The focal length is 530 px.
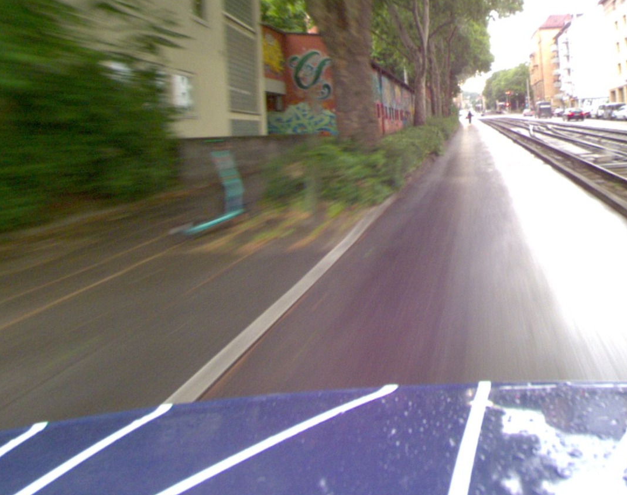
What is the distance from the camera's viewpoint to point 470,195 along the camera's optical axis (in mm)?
10435

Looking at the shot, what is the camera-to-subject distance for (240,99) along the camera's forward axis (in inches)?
776

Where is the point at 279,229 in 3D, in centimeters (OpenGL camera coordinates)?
(-47, 27, -812)

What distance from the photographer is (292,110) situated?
84.4 ft

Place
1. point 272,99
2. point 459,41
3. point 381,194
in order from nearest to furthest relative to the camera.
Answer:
point 381,194, point 272,99, point 459,41

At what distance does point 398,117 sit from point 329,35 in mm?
34679

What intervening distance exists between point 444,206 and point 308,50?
58.9 feet

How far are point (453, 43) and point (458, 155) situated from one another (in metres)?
36.8

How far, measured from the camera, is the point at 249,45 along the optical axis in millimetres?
20537

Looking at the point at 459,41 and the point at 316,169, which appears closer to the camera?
the point at 316,169

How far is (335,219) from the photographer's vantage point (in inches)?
316

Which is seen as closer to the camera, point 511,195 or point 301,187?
point 301,187

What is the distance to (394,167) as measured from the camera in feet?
32.9

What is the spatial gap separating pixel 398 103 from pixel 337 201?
121 feet

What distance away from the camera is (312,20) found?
33.8ft

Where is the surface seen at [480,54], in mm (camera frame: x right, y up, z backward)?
(16993, 20265, -53852)

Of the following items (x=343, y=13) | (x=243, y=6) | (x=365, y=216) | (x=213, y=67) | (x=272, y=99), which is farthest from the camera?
(x=272, y=99)

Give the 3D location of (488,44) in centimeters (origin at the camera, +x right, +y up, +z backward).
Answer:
(1995, 2385, -5953)

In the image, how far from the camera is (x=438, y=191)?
1105 centimetres

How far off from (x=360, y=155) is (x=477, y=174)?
4.59 meters

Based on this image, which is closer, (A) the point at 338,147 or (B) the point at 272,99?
(A) the point at 338,147

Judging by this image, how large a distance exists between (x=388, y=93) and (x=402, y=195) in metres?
29.9

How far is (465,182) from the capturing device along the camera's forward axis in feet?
40.2
